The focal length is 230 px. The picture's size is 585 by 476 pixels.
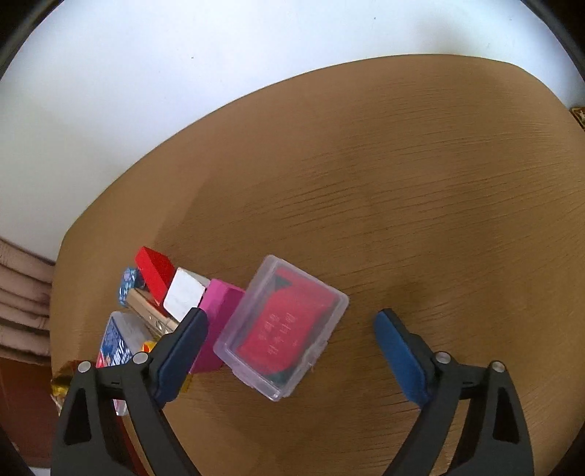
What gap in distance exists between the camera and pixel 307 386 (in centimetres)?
11.6

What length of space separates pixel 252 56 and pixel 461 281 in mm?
326

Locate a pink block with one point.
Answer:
(219,311)

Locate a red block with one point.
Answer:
[153, 271]

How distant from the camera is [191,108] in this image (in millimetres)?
267

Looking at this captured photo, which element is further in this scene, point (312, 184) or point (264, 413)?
point (312, 184)

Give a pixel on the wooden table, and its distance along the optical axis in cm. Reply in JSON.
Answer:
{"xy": [402, 183], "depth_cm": 13.2}

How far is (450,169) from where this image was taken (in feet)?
0.399

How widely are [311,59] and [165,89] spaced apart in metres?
0.208

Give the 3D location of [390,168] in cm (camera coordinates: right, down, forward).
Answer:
(7.1, -5.6, 13.8)

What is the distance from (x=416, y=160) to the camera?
0.132 metres

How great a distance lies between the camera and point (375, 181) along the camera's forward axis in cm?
14.0

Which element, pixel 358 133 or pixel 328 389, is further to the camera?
pixel 358 133

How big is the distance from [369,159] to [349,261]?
78 millimetres

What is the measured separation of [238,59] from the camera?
0.701 feet

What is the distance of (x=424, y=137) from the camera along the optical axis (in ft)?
0.443

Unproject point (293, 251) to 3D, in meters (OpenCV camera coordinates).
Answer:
(0.003, 0.002, 0.145)

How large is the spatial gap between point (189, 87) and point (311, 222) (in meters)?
0.279

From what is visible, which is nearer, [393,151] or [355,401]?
[355,401]

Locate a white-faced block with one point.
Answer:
[184, 296]

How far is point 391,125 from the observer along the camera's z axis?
0.148 meters
